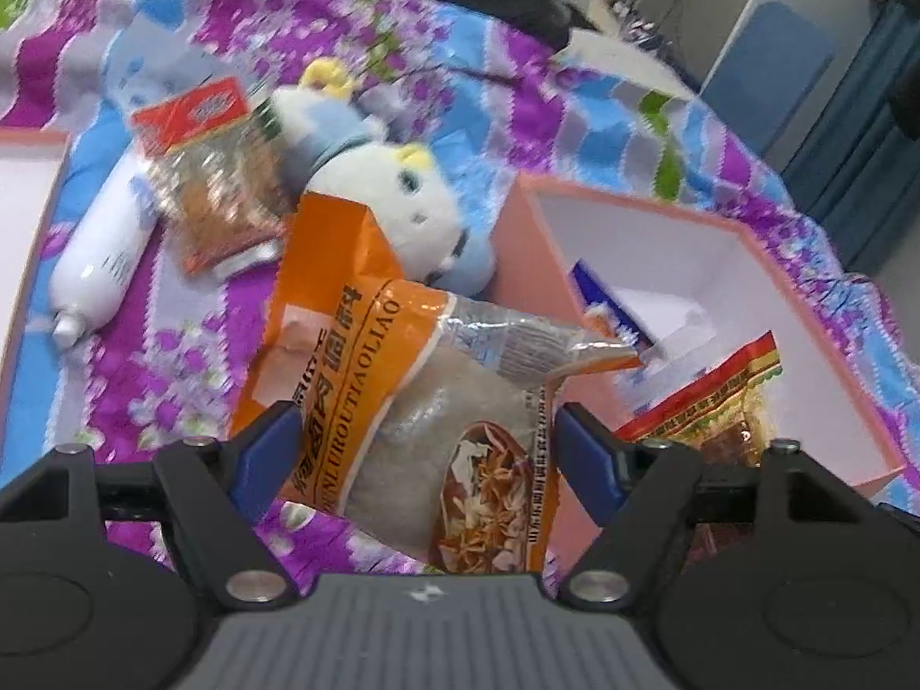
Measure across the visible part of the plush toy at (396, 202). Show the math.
Real size ≈ 24.9 cm
Endpoints: (271, 98), (489, 279)
Apparent size = √((489 − 271)² + (279 − 98)²) = 283 px
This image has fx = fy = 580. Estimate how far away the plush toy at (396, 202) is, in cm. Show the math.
Distance = focal length × real size ÷ apparent size = 580 × 24.9 ÷ 283 = 51.0 cm
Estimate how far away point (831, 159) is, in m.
2.030
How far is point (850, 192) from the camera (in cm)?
193.4
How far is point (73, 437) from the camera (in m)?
0.315
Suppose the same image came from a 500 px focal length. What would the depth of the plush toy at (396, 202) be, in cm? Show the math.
Distance = focal length × real size ÷ apparent size = 500 × 24.9 ÷ 283 = 44.0 cm
